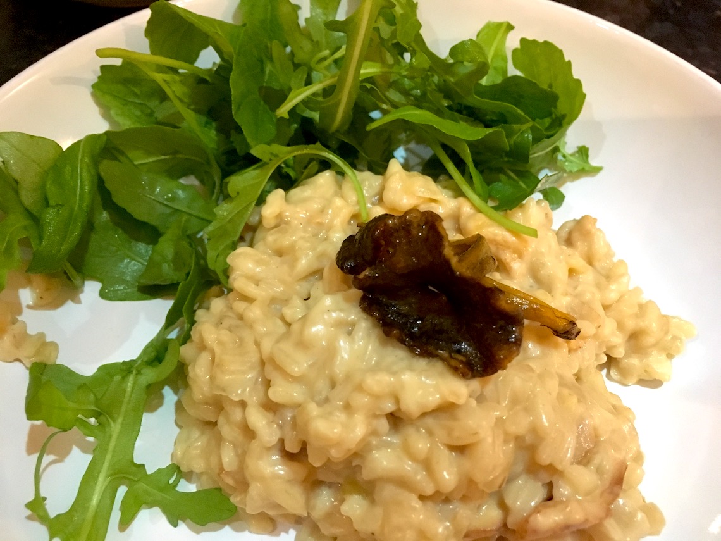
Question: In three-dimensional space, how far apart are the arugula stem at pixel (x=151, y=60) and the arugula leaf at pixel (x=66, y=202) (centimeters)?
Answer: 5.0 cm.

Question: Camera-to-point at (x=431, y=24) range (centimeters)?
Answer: 27.5 cm.

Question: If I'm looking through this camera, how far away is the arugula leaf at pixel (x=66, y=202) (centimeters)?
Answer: 23.7 cm.

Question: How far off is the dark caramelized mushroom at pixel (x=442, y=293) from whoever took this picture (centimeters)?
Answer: 21.6 cm.

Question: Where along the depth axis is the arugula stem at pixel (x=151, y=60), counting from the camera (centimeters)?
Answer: 24.5 cm.

